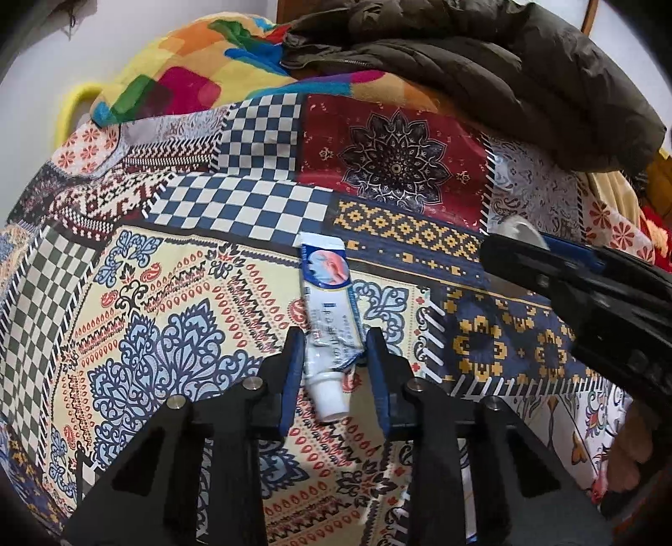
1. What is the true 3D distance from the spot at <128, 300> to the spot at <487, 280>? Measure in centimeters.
24.1 centimeters.
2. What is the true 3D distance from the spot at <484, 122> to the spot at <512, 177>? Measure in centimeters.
6.6 centimeters.
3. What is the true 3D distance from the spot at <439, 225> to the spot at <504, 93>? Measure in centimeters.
16.5 centimeters.
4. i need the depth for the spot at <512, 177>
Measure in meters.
0.211 meters.
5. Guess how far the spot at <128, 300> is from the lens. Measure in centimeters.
12.4 centimeters.
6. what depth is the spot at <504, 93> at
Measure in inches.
6.5 inches.
